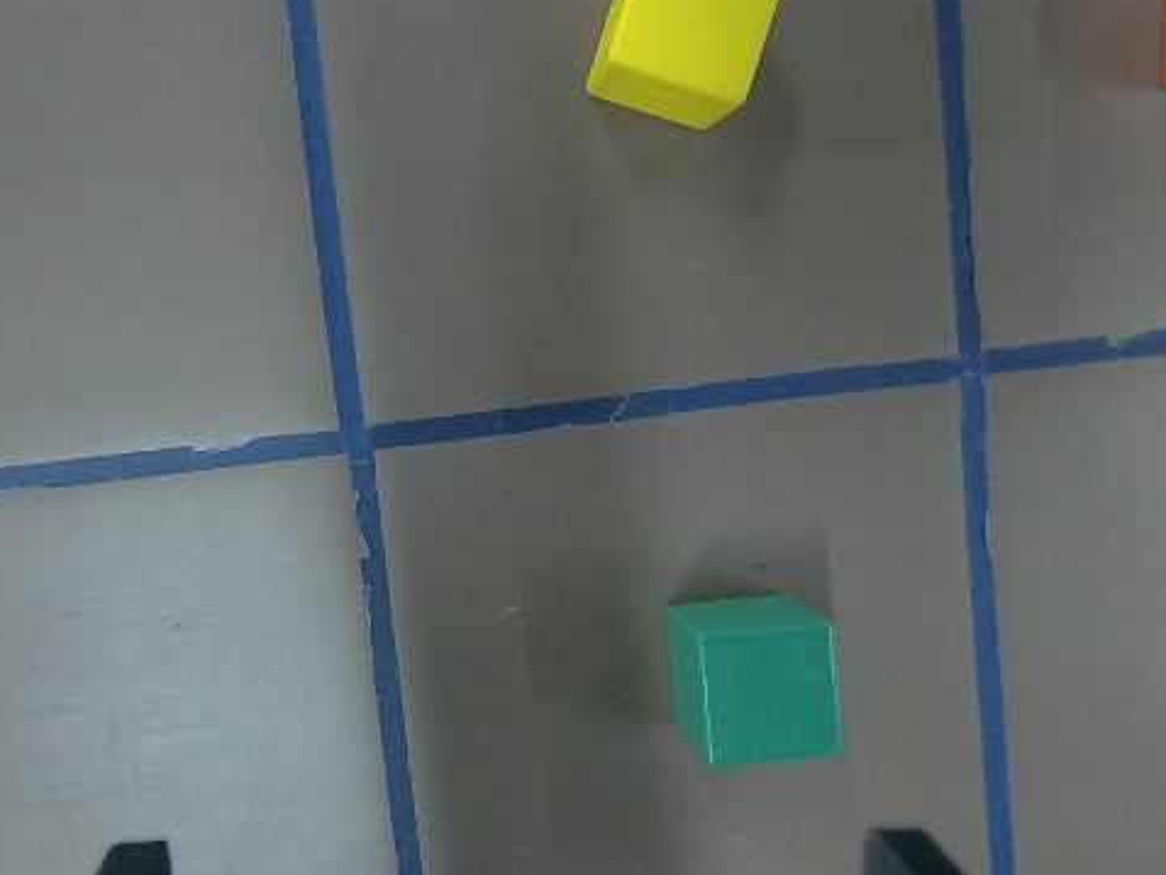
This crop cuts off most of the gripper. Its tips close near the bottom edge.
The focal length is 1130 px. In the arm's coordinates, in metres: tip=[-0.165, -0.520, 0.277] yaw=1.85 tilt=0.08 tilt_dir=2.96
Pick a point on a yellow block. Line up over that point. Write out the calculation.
Yellow block: pixel (693, 6)
Going straight down, the gripper lands at: (434, 570)
Error right in the image ≈ 0.088 m
Error up in the image ≈ 0.196 m
Image right, in the arm's axes = (cos(yaw), sin(yaw)) = (cos(1.85), sin(1.85)) = (-0.276, 0.961)
Image up, in the arm's axes = (-sin(yaw), cos(yaw)) = (-0.961, -0.276)
Move = error right × image right + error up × image up = 0.088 × (-0.276, 0.961) + 0.196 × (-0.961, -0.276) = (-0.213, 0.030) m
Goal = tip + move = (-0.165, -0.520) + (-0.213, 0.030) = (-0.378, -0.490) m
Distance to move = √((-0.213)² + 0.030²) = 0.215 m
Lined up before the move (within 0.02 m)? 0.215 ≥ 0.02, so no
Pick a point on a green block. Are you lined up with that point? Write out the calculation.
Green block: pixel (752, 669)
Going straight down, the gripper lands at: (434, 570)
Error right in the image ≈ 0.109 m
Error up in the image ≈ -0.029 m
Image right, in the arm's axes = (cos(yaw), sin(yaw)) = (cos(1.85), sin(1.85)) = (-0.276, 0.961)
Image up, in the arm's axes = (-sin(yaw), cos(yaw)) = (-0.961, -0.276)
Move = error right × image right + error up × image up = 0.109 × (-0.276, 0.961) + (-0.029) × (-0.961, -0.276) = (-0.002, 0.113) m
Goal = tip + move = (-0.165, -0.520) + (-0.002, 0.113) = (-0.167, -0.407) m
Distance to move = √((-0.002)² + 0.113²) = 0.113 m
Lined up (within 0.02 m)? 0.113 ≥ 0.02, so no
